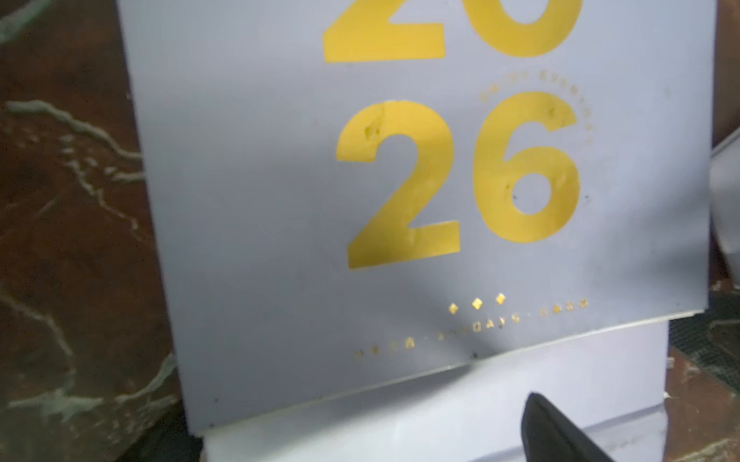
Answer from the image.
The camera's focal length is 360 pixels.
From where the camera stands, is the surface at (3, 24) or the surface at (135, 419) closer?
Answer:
The surface at (3, 24)
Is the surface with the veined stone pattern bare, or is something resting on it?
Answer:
Something is resting on the veined stone surface.
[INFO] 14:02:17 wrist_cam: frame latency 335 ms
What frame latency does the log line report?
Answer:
The log line reports a frame latency of 335 ms.
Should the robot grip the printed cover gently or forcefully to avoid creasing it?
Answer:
Gently
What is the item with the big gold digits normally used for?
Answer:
Keeping track of dates
